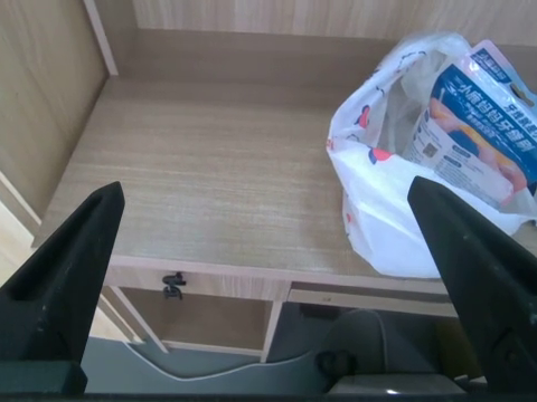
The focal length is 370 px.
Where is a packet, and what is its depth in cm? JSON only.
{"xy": [492, 140], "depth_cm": 36.1}
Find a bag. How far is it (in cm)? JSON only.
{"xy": [373, 123], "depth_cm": 46.6}
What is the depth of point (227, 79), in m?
0.612
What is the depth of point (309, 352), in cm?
104.2
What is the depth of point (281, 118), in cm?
55.9
